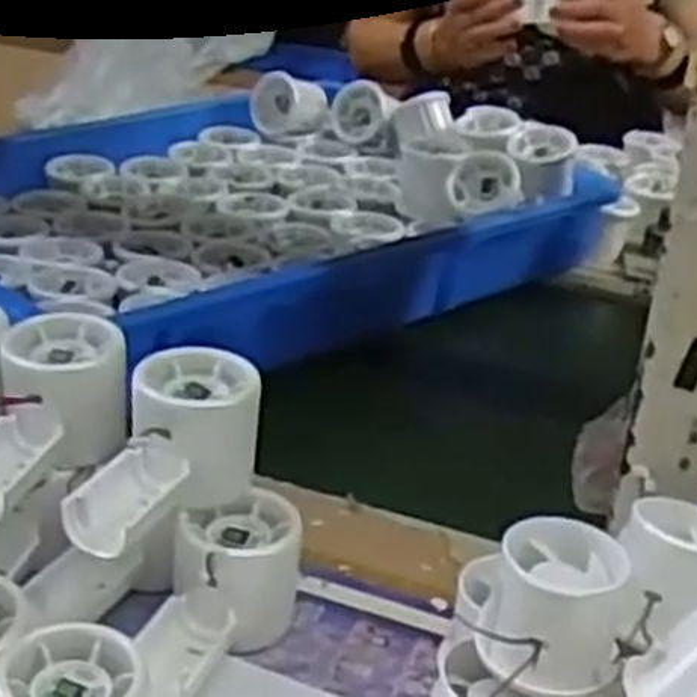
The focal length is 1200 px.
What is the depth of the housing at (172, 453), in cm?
54.4
